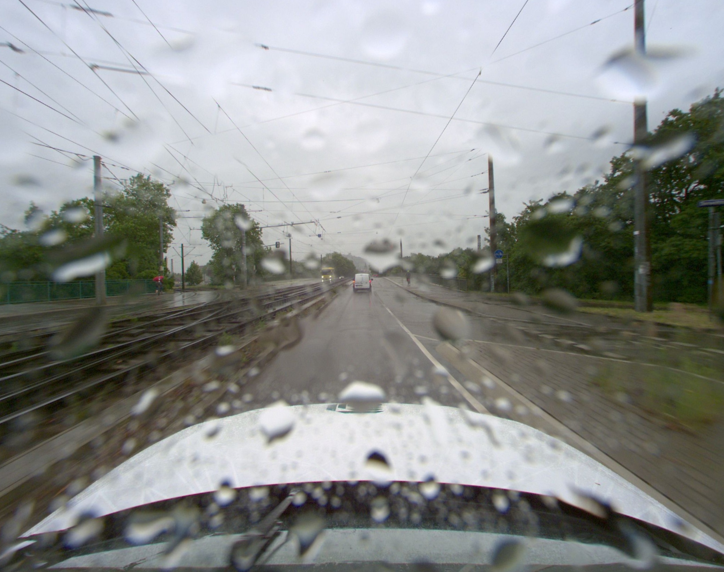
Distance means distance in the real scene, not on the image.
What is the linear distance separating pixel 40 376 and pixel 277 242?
133ft

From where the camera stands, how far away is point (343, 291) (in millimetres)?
31699

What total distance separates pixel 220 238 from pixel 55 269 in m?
32.6

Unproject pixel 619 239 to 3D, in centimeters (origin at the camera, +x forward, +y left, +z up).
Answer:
(1937, -1434, 261)

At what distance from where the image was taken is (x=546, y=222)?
66.8ft

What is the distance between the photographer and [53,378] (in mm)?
5146

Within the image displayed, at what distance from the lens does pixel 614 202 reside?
22.2 m

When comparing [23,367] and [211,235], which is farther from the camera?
[211,235]

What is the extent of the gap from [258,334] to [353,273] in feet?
76.8

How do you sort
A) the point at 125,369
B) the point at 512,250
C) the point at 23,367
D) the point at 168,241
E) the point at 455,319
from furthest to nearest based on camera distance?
the point at 168,241 → the point at 512,250 → the point at 455,319 → the point at 23,367 → the point at 125,369

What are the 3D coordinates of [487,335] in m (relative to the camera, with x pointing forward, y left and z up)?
(8.84, -3.18, -1.22)

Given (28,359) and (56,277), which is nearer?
(28,359)

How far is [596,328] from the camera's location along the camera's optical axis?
4.18 meters

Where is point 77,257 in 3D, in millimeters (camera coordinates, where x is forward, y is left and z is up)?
(22748, 19810, 1922)

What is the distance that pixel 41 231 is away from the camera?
22357 mm

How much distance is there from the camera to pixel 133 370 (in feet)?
15.9

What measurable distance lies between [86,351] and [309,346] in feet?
15.8

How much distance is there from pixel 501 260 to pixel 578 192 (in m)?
6.86

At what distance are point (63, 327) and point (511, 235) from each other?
2946 centimetres

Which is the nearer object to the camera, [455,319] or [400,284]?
[455,319]

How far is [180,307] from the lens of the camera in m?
16.2

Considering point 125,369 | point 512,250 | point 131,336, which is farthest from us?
point 512,250

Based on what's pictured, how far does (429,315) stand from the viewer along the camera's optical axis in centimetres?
1289
